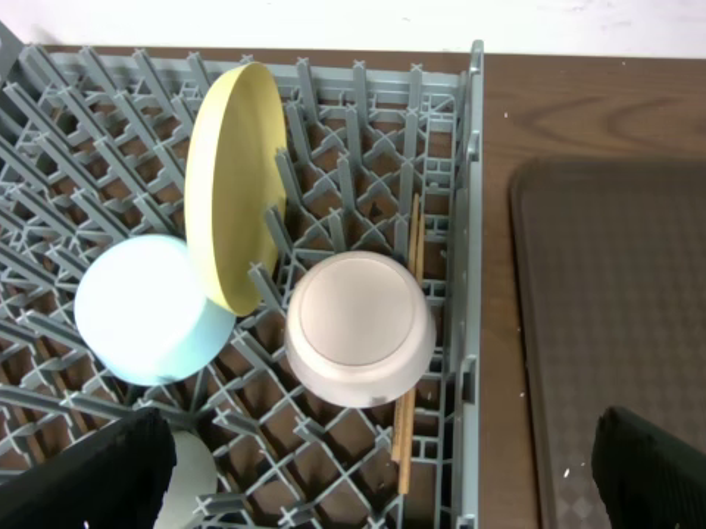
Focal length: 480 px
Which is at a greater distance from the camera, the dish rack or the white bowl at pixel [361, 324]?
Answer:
the dish rack
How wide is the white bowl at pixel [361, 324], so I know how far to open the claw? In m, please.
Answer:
0.105 m
